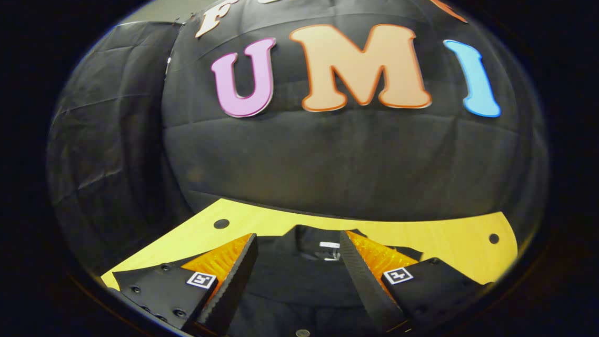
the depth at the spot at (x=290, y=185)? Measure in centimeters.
54.2
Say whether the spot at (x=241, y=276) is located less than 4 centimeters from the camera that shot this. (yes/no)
no
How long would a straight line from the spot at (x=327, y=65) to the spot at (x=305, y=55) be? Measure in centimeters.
7.4
